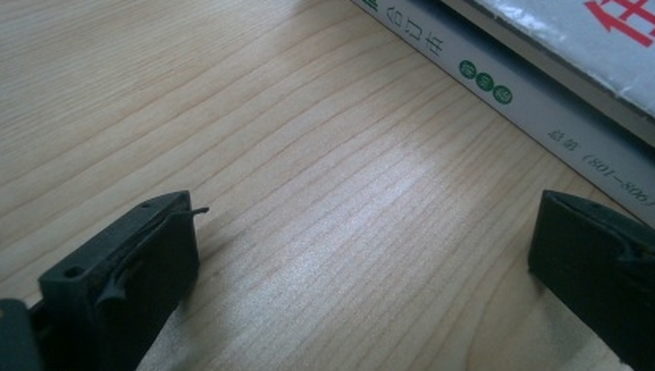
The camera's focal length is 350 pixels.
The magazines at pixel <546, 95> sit 10.0 cm from the camera.
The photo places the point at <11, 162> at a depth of 11.1 cm.
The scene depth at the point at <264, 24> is 13.8 cm.
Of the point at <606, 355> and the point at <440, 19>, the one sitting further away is the point at <440, 19>.
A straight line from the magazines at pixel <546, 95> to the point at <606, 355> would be 7.2 cm long.
